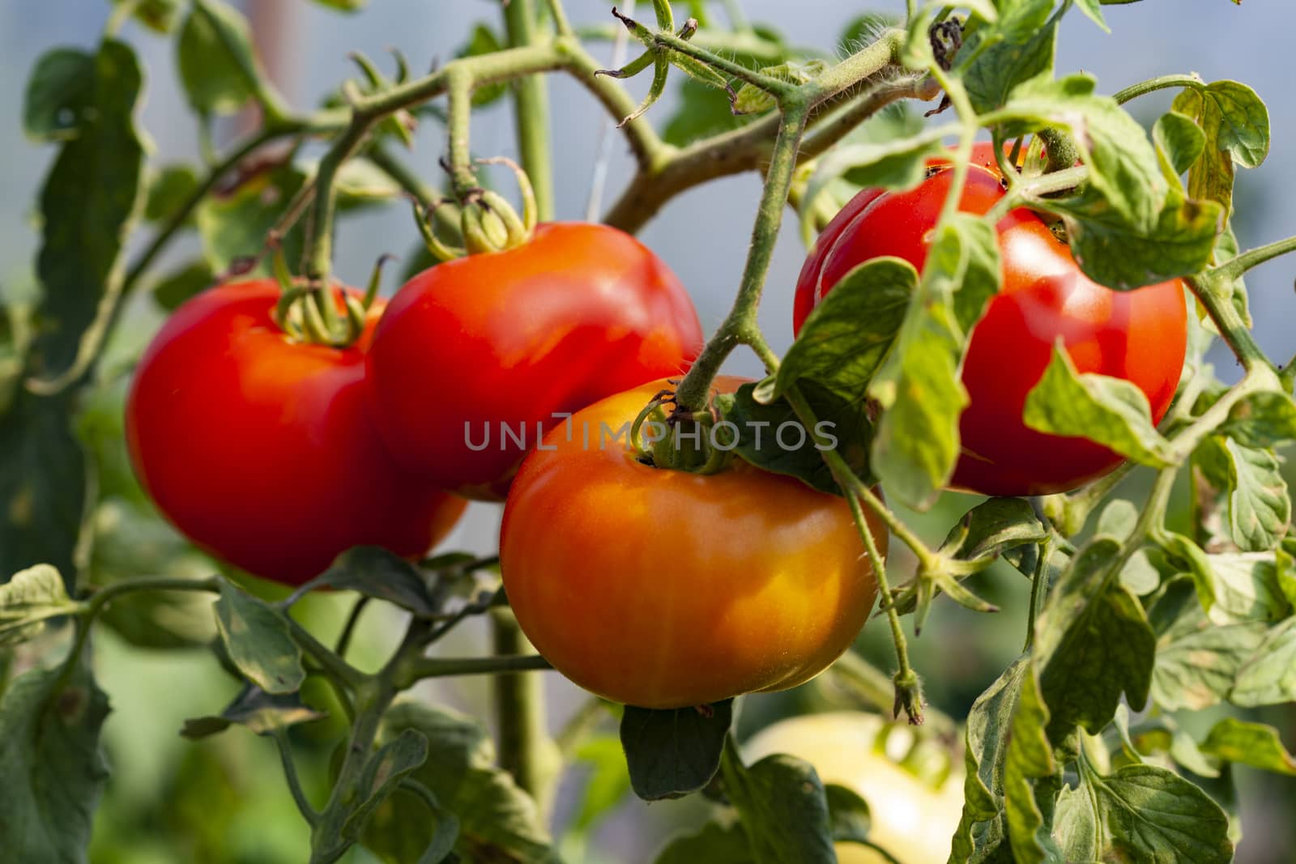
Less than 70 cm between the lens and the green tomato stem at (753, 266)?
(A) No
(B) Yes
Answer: (B)
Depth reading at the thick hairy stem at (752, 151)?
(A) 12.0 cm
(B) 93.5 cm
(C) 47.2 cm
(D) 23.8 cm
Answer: (C)
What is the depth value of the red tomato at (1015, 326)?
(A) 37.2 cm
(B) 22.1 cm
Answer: (A)
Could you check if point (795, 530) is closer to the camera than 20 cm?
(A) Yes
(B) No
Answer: (B)
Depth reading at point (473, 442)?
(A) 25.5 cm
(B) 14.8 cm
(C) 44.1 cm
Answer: (C)
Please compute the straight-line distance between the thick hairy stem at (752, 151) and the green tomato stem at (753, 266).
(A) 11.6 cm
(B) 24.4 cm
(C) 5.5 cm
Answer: (A)
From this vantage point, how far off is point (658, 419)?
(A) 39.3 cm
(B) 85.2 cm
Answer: (A)
